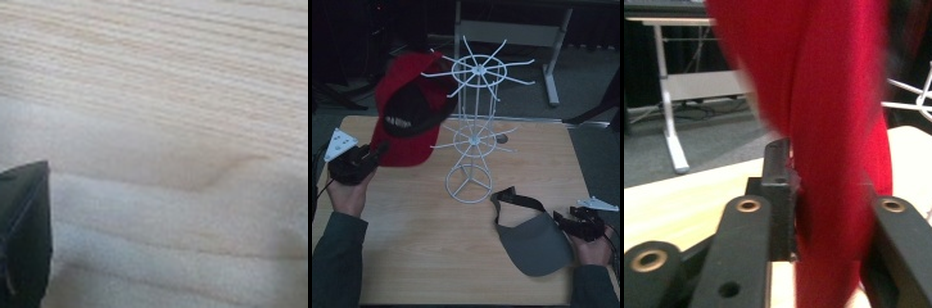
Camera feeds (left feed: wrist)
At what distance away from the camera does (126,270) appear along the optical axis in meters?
0.112

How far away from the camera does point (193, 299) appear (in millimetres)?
109

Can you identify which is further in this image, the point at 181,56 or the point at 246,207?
the point at 181,56

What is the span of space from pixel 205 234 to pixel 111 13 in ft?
0.243

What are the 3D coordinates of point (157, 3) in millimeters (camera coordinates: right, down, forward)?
(1, -44, 157)

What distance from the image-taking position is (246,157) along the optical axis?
12.8 cm

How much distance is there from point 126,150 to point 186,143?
0.59 inches

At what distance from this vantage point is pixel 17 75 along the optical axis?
142mm

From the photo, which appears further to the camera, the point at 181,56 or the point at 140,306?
the point at 181,56

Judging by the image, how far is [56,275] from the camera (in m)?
0.112

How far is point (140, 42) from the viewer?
14.8 centimetres

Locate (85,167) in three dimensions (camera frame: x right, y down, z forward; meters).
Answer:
(-0.017, 0.003, 0.126)

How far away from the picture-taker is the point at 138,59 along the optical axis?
14.5 cm

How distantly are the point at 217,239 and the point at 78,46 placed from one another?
0.068m

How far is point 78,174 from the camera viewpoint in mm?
125

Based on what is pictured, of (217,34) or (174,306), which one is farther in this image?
(217,34)

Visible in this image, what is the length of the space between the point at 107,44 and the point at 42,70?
2.0cm

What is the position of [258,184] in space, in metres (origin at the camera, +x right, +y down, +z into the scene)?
(0.024, 0.007, 0.123)

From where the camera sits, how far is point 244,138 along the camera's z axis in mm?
130

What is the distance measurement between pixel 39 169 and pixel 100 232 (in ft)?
0.098

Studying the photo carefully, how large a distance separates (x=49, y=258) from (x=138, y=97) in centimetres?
5.0
